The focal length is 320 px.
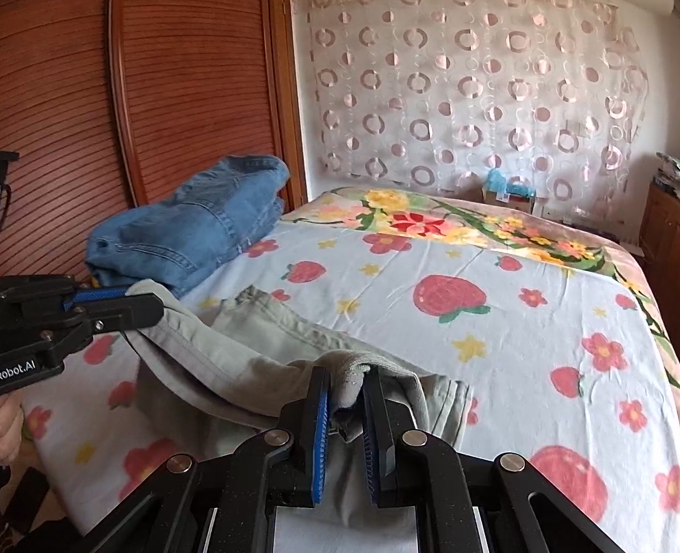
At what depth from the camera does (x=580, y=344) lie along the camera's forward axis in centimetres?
21.2

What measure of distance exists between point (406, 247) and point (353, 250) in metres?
0.06

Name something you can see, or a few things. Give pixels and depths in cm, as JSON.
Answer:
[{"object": "wooden wardrobe", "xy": [89, 99], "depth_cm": 59.6}, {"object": "bed", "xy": [329, 284], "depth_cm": 31.4}]

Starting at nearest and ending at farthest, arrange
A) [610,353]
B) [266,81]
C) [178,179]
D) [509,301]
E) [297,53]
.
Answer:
[610,353] → [509,301] → [178,179] → [266,81] → [297,53]

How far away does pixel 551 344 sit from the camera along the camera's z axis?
0.22m

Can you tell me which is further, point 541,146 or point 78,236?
point 541,146

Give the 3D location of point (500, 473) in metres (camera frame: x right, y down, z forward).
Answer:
(0.038, 0.044, 0.061)

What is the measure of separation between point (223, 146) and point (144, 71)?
439mm

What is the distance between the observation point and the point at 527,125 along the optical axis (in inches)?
53.60

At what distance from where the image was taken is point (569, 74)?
3.704 feet

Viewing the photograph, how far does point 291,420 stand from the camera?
0.09 meters

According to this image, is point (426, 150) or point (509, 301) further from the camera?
point (426, 150)

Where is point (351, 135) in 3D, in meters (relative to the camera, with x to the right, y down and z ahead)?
(0.064, -0.797, 1.773)

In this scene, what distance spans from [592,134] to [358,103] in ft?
4.10

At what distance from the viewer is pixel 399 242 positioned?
0.38 meters

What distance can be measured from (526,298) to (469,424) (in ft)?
0.49

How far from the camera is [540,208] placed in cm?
151.9

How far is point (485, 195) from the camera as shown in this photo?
5.292 feet
